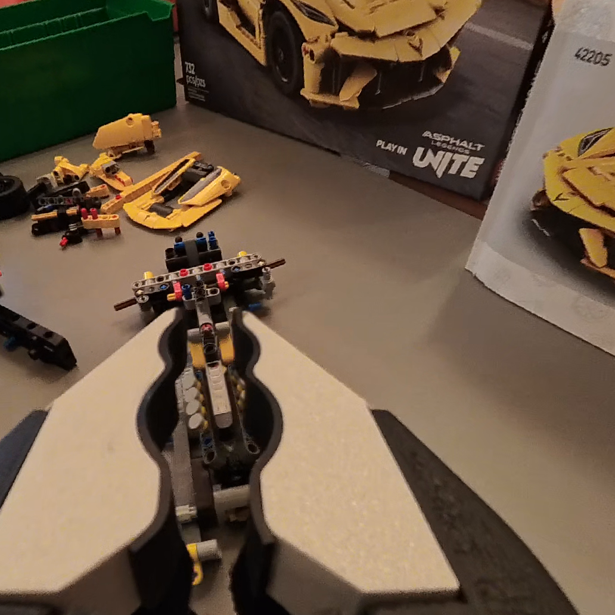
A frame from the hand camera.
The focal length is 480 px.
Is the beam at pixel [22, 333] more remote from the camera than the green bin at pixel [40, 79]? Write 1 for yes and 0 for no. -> 0
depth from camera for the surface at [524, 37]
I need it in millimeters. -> ~363 millimeters
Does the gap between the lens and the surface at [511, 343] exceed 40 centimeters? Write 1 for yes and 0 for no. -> 0
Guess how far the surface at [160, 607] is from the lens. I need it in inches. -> ~7.0 inches
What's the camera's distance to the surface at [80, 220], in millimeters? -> ~399 millimeters
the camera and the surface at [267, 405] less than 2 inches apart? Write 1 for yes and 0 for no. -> 0
